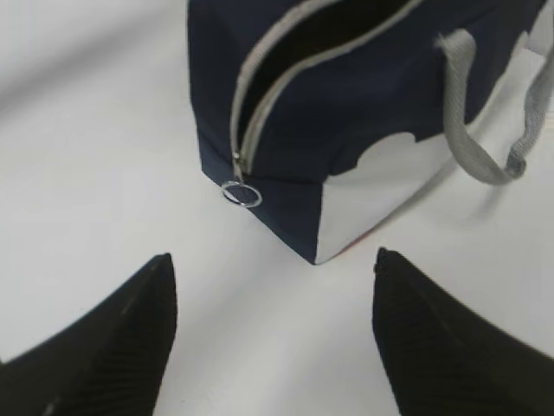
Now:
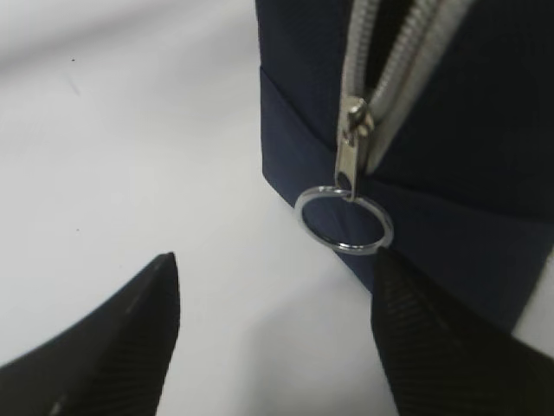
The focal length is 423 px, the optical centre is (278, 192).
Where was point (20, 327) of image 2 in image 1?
[71, 276]
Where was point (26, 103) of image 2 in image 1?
[19, 132]
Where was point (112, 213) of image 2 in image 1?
[108, 203]
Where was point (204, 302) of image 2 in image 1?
[179, 246]
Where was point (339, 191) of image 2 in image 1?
[237, 182]
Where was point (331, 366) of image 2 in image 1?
[252, 266]
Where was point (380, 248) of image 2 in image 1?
[258, 203]
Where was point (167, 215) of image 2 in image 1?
[145, 200]
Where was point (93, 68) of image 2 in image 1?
[63, 99]
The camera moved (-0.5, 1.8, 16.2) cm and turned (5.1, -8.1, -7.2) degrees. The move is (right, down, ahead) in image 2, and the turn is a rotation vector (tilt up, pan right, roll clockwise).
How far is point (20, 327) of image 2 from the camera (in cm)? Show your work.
Match in image 1: (71, 276)
Lens distortion: small
With the camera's turn undone = (71, 276) rotated by (-5.1, 8.1, 7.2) degrees = (127, 288)
Shift in x = 127 - 20 = 107 px
Pixels from centre = 127 - 278 = -151 px
Depth = (focal length * move right - pixels from centre * move ahead) / shift = (423 * (-0.5) - (-151) * 16.2) / 107 = (-211.5 - (-2446.2)) / 107 = 2234.7 / 107 = 20.9 cm
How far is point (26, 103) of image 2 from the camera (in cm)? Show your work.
Match in image 1: (19, 132)
Lens distortion: small
With the camera's turn undone = (19, 132) rotated by (-5.1, 8.1, 7.2) degrees = (104, 147)
Shift in x = 104 - 26 = 78 px
Pixels from centre = 104 - 278 = -174 px
Depth = (focal length * move right - pixels from centre * move ahead) / shift = (423 * (-0.5) - (-174) * 16.2) / 78 = (-211.5 - (-2818.8)) / 78 = 2607.3 / 78 = 33.4 cm
